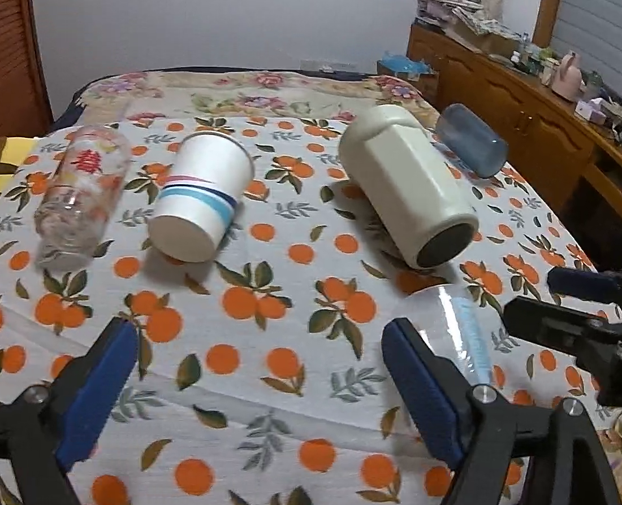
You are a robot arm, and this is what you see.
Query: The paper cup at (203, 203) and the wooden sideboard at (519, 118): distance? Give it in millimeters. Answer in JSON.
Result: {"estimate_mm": 1646}
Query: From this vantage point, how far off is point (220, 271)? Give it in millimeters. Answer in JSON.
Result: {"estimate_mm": 245}
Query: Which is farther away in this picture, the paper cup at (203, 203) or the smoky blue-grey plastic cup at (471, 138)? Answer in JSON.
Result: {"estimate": "smoky blue-grey plastic cup"}
